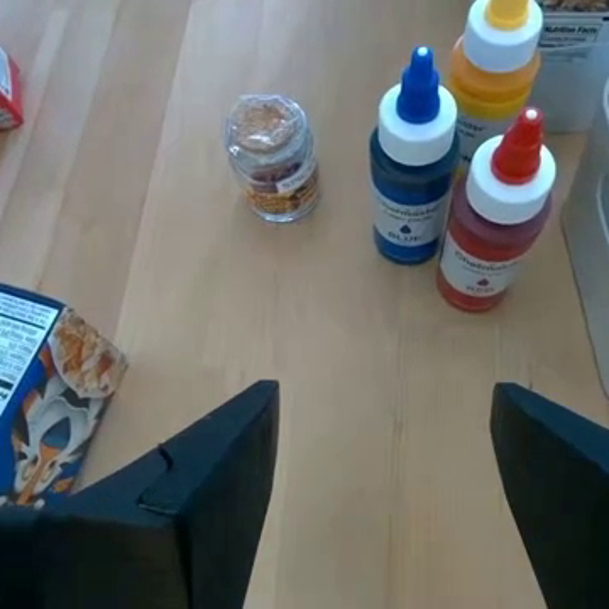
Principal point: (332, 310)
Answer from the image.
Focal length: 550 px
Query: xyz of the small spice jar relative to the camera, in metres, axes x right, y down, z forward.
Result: (-0.026, -0.067, 0.240)
